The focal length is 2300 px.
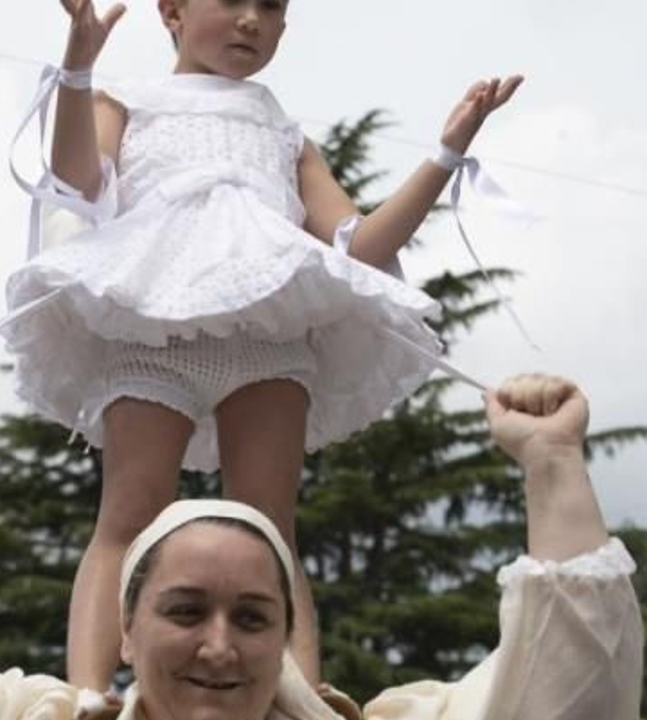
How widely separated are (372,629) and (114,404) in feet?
68.6

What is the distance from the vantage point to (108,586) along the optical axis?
14.1 feet

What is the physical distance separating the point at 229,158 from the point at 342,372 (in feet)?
1.62

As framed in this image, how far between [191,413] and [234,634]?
94 centimetres

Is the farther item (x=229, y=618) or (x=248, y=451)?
(x=248, y=451)

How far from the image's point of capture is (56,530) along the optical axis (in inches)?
1043

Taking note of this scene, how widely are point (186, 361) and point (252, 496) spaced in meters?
0.29

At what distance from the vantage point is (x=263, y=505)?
14.7ft

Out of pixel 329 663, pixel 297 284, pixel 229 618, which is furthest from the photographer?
pixel 329 663

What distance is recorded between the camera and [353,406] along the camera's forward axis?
4778 mm

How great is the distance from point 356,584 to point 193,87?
22335mm

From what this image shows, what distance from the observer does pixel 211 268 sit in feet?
14.3

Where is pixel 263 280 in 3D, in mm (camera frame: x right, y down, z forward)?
(-112, -148, 4302)

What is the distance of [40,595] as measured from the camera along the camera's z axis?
25211mm

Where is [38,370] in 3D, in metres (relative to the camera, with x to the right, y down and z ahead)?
(-0.58, 0.02, 4.65)

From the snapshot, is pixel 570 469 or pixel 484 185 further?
pixel 484 185

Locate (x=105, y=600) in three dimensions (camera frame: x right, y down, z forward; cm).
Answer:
(-41, 45, 429)

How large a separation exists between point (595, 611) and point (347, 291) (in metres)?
1.03

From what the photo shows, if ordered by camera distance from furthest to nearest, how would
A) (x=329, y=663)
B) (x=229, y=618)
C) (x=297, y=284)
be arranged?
(x=329, y=663), (x=297, y=284), (x=229, y=618)

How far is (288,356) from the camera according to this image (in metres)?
4.55

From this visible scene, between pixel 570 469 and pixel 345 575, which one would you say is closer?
pixel 570 469

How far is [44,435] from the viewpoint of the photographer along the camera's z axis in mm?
26384

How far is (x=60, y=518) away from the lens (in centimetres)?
2627
